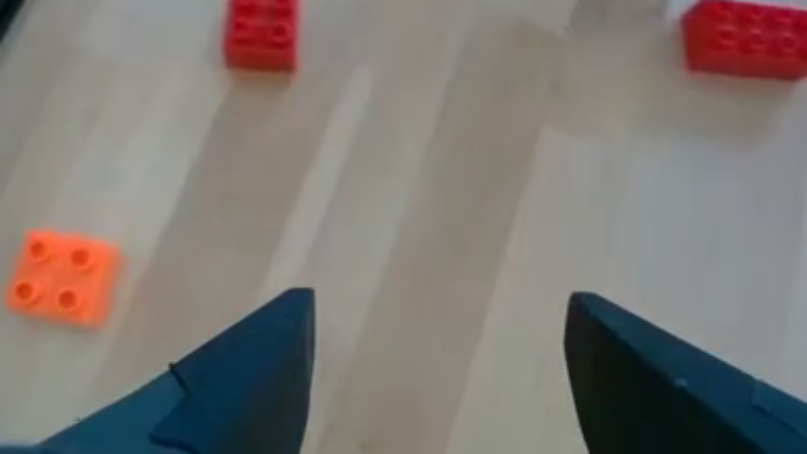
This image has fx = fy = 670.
Question: What translation of the gripper, in its own frame, lands the fingertips on the longer red block located at (754, 40) in cm?
Answer: 17.6 cm right / 2.0 cm up / 24.4 cm forward.

Question: What's the fingertip-to-target distance if the target is the small orange square block located at (64, 276) in cm?
Answer: 19.9 cm.

Question: What is the remaining forward travel for the fingers to reach the small red block located at (261, 29) in cm?
Answer: 20.7 cm.

